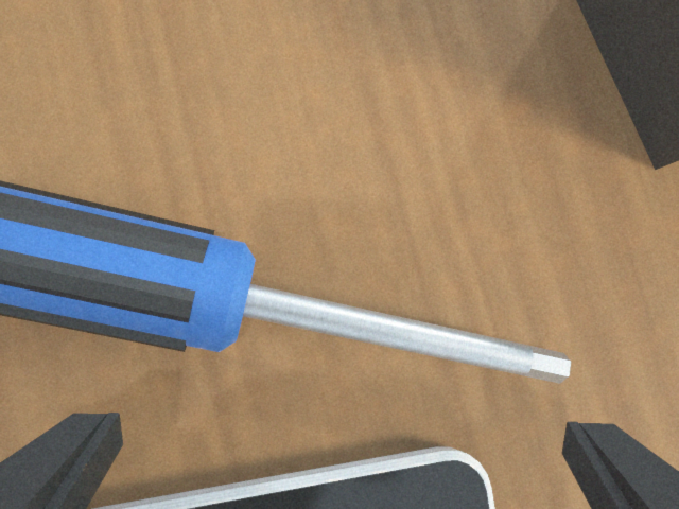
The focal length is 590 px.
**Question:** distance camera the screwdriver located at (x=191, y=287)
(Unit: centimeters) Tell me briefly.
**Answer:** It's 11.5 centimeters away.

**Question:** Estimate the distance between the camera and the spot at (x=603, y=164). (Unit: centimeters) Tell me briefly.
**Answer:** About 16.6 centimeters.

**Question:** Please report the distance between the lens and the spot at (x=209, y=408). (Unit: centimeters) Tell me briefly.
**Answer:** Maybe 13.7 centimeters.

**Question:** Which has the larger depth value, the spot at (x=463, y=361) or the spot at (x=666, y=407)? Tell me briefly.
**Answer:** It's the spot at (x=666, y=407).

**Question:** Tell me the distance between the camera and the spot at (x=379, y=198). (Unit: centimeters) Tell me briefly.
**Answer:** Somewhere near 15.2 centimeters.

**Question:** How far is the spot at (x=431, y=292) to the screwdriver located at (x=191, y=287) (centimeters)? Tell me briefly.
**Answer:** About 6.3 centimeters, straight-line.

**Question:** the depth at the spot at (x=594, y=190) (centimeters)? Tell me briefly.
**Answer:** I'd say 16.4 centimeters.

